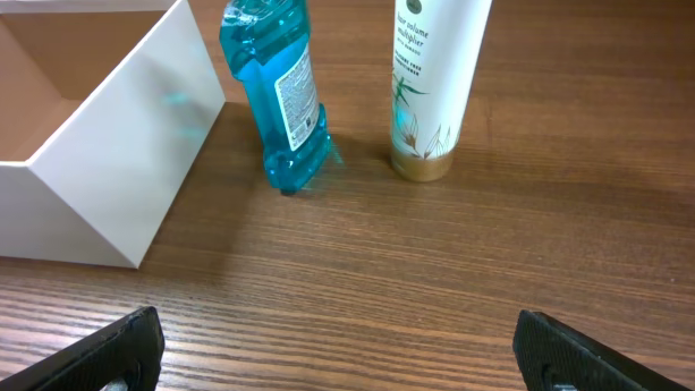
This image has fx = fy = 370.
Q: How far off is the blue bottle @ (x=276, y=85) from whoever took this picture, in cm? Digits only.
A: 21.2
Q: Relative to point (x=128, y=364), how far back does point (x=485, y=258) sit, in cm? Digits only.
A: 15.8
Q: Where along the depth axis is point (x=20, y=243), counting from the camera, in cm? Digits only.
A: 23.8
